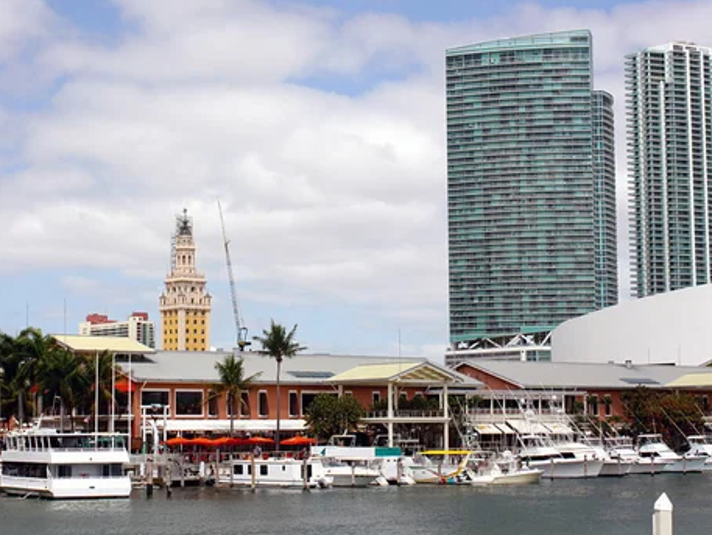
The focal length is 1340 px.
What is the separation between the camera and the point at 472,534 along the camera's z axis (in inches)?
2991

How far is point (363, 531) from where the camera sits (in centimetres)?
7717

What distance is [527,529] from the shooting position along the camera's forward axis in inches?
3079

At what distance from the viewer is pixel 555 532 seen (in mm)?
76560

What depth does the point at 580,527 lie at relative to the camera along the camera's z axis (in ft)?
259

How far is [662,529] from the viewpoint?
32.9 meters

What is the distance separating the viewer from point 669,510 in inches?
1283

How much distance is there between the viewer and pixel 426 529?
78070mm

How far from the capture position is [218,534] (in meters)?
75.6
